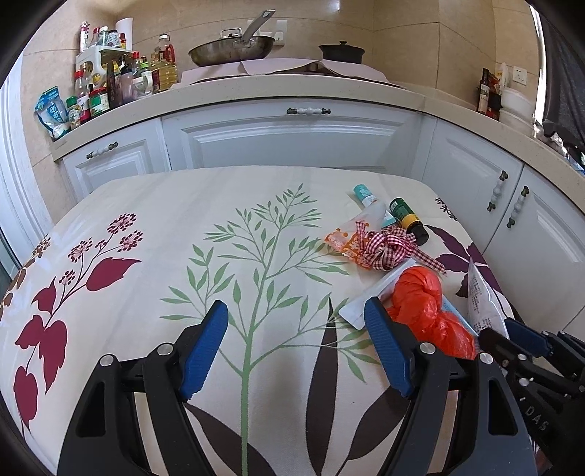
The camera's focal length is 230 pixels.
Find the depth of the surface at x=216, y=417. (in centimeters) Round it. Tell me briefly.
Answer:
Roughly 10 cm.
What's the distance to the surface at x=350, y=246 from the camera position? (in centimeters) Round it. Tell me briefly.
Answer:
21 cm.
Estimate how far from the lens the surface at x=299, y=173 is. (in centimeters) Round it. Tell me briefly.
Answer:
Somewhere near 37 cm.
I want the depth gap: how far behind the surface at x=132, y=321 is the surface at x=199, y=229? (in centimeters) Round it. Tell me briefly.
Answer:
10 cm.
Estimate the camera's range to the surface at x=298, y=82. (in centimeters) Round it. Tell me briefly.
Answer:
The surface at x=298, y=82 sits about 45 cm away.
Estimate how far the surface at x=299, y=173 lies from the surface at x=298, y=82 in the physical scene. (in centimeters) Round it. Tell me briefly.
Answer:
Roughly 30 cm in a straight line.
Please tell me the depth of the surface at x=341, y=186 as seen from the camera. (in centimeters) Round it. Tell me briefly.
Answer:
About 33 cm.
